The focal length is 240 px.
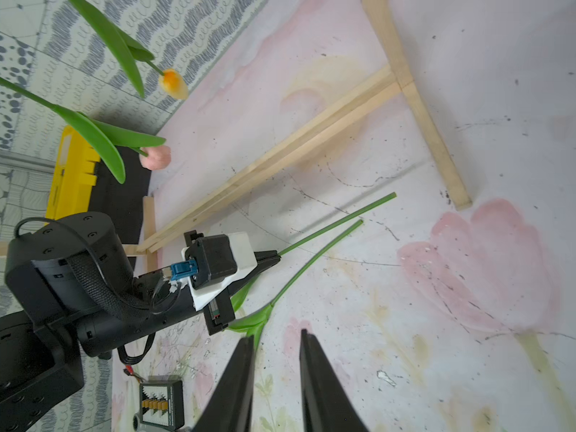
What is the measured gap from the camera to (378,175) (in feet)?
0.915

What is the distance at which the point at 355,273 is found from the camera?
282mm

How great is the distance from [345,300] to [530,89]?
24.5 centimetres

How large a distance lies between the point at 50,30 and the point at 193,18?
261 millimetres

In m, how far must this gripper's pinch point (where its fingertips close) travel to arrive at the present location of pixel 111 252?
0.176

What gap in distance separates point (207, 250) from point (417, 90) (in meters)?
0.242

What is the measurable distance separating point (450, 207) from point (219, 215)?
1.138ft

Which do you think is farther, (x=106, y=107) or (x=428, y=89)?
(x=106, y=107)

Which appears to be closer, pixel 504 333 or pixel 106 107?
pixel 504 333

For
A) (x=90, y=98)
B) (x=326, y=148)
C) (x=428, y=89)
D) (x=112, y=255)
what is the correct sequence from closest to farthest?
(x=112, y=255) < (x=428, y=89) < (x=326, y=148) < (x=90, y=98)

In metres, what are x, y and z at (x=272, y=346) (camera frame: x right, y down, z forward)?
(-0.023, 0.168, 0.337)

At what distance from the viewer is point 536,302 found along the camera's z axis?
0.197 metres

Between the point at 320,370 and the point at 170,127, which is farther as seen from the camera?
the point at 170,127

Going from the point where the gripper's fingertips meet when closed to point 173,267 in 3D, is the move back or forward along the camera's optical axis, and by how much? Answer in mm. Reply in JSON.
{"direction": "forward", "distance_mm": 117}

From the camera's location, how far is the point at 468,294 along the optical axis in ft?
0.727

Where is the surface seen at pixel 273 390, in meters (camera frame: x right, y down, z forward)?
(-0.021, 0.219, 0.329)

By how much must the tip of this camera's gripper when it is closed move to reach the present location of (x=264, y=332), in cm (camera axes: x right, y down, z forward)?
(-2.9, 10.6, 25.2)

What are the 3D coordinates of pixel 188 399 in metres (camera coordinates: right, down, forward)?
(-0.181, 0.309, 0.433)

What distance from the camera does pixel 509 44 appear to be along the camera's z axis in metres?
0.224

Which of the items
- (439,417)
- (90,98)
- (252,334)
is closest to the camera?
(439,417)

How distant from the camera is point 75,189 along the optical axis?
50.4 centimetres

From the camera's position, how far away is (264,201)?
380mm

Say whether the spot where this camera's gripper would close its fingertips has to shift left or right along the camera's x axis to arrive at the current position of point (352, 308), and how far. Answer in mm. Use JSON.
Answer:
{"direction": "right", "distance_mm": 77}

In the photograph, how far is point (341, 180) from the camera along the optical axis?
30.5 cm

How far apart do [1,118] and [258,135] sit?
26.32 inches

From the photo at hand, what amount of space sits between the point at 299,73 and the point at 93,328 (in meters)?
0.388

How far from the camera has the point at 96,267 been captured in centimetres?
18.5
